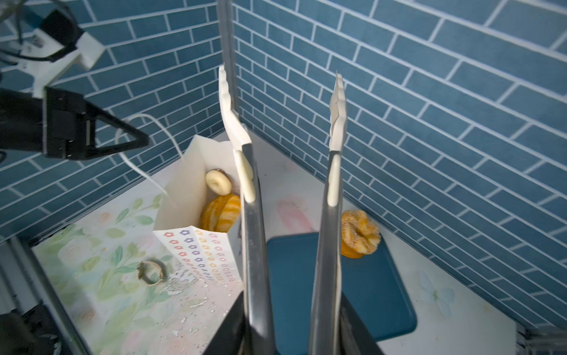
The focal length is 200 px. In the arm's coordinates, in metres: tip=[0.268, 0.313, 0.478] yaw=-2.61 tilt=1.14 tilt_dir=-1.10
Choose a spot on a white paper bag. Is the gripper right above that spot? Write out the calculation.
White paper bag: pixel (207, 250)
Going straight down, the gripper lands at: (258, 344)
Offset right in the image ~ -0.112 m
Offset up in the image ~ 0.126 m
Image right, in the arm's axes = (cos(yaw), sin(yaw)) = (cos(-2.61), sin(-2.61)) = (-0.862, -0.507)
Image up, in the arm's axes = (-sin(yaw), cos(yaw)) = (0.507, -0.862)
Move = offset right * image right + offset up * image up = -0.112 * (-0.862, -0.507) + 0.126 * (0.507, -0.862) = (0.160, -0.052) m
Goal = tip + move = (0.268, 0.313) + (0.160, -0.052) = (0.428, 0.261) m
Length of the move = sqrt(0.160**2 + (-0.052)**2) = 0.168 m
Lined up (within 0.02 m)? 0.168 >= 0.02, so no
